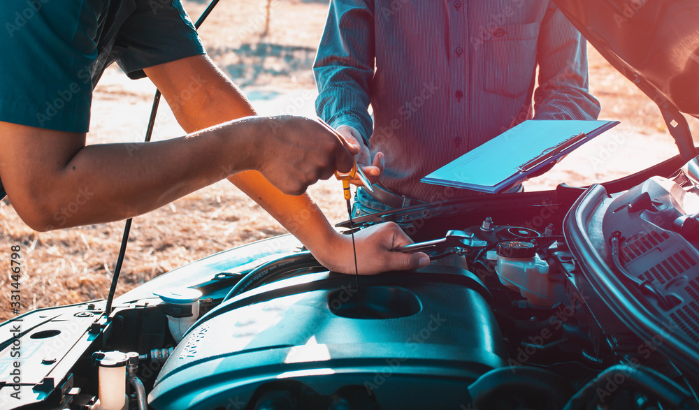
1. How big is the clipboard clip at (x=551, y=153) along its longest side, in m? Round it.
0.11
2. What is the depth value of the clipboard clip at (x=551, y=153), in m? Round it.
1.04
